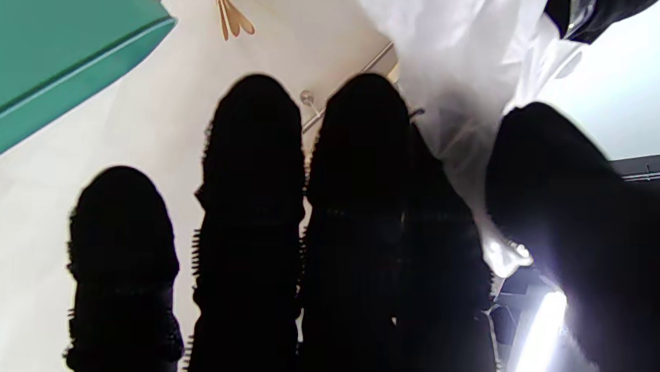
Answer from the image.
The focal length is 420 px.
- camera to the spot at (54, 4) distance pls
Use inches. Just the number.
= 10.4
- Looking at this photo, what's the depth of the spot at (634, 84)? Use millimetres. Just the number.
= 2369
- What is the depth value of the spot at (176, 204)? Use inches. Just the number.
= 27.2
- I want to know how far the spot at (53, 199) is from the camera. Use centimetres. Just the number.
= 59.6
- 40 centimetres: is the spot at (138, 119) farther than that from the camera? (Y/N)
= Y
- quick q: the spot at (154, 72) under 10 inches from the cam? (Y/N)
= N
